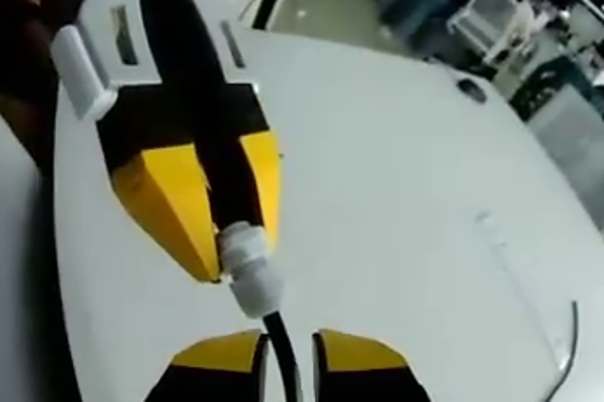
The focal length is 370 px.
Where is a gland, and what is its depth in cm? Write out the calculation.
Pixel: (246, 253)
Edge pixels: (233, 223), (264, 316)
Apparent size = √((264 - 233)² + (316 - 223)²) = 98 px
True size ≈ 3.3 cm
Depth = focal length × true size / apparent size = 370 × 3.3 / 98 = 12.5 cm
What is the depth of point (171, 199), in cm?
11.0
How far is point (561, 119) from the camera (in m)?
0.888
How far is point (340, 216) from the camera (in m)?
0.421
